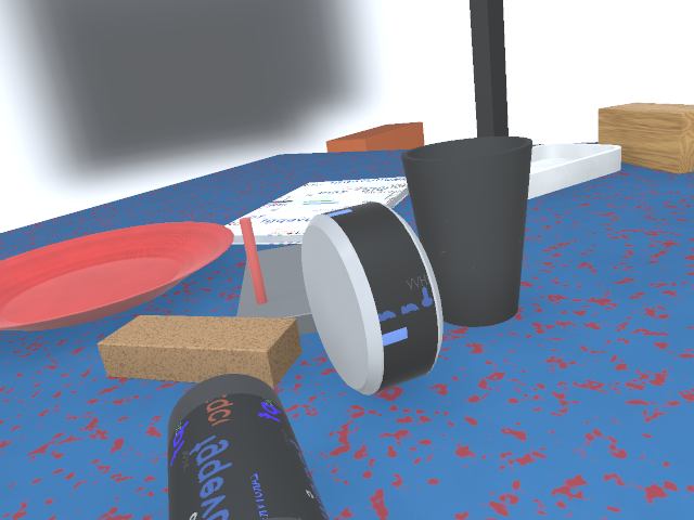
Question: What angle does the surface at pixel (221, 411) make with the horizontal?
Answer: 0°

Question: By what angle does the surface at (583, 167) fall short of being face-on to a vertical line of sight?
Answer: 90°

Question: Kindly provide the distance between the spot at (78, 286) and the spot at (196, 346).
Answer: 23.9 cm

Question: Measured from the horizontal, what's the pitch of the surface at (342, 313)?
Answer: 90°

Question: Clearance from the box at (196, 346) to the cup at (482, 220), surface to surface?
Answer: 7.9 cm

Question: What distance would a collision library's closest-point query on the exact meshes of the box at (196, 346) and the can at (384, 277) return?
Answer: 1.3 cm

